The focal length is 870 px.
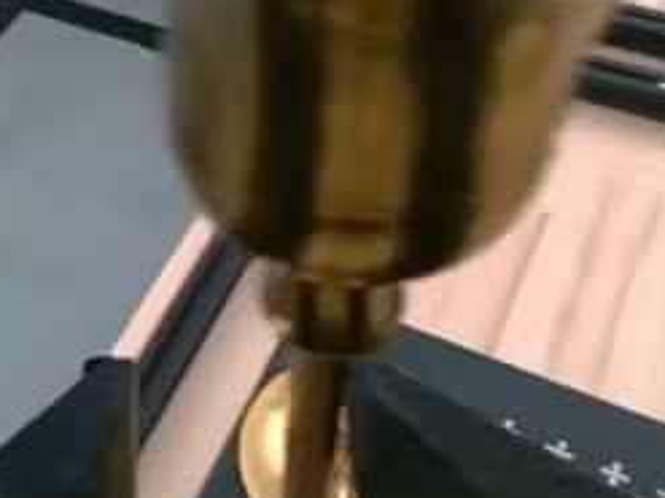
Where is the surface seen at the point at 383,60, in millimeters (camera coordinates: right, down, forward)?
(3, -13, 63)

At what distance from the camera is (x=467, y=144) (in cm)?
7.2

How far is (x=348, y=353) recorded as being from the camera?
0.096 m

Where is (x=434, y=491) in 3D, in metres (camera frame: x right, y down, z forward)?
(0.009, 0.022, 0.082)

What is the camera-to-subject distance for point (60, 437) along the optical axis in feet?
0.256

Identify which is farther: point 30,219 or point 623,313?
point 30,219

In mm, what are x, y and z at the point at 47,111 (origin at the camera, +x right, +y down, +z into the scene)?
(-570, -276, 1678)

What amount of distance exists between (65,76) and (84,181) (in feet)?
0.978

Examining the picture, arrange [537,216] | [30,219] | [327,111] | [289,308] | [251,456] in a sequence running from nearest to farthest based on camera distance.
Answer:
[327,111] < [289,308] < [251,456] < [537,216] < [30,219]

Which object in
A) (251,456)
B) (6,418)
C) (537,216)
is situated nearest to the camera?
(251,456)

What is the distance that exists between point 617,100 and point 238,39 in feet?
1.727

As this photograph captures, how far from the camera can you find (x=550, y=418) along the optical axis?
11.21 inches

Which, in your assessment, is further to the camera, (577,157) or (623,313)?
(577,157)

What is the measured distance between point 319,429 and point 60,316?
137.0 cm

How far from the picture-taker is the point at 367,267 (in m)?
0.081

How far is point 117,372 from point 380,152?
43mm

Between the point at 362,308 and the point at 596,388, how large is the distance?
382 mm

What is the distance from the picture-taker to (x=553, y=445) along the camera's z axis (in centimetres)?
28.0

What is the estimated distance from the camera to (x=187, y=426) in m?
0.413

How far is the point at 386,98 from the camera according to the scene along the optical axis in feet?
0.217

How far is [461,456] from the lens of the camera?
0.080 m

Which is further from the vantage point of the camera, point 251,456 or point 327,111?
point 251,456
